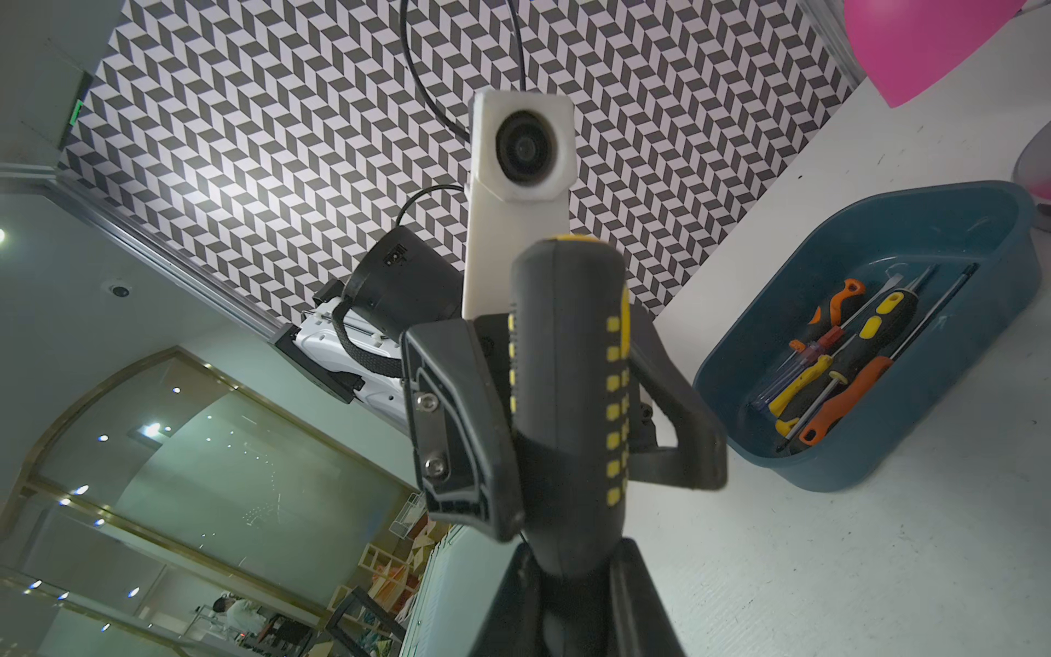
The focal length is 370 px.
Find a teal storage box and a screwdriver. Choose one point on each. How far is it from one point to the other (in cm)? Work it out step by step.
Teal storage box: pixel (950, 226), depth ~ 27.8 cm
Screwdriver: pixel (892, 316), depth ~ 28.4 cm
Offset in the image plane ~ 7.5 cm
Depth offset = 28.4 - 27.8 = 0.6 cm
Straight-line distance = sqrt(offset in the image plane**2 + depth offset**2) = sqrt(7.5**2 + 0.6**2) = 7.5 cm
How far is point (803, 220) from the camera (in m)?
0.470
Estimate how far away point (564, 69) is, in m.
0.543
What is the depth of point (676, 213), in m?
0.620
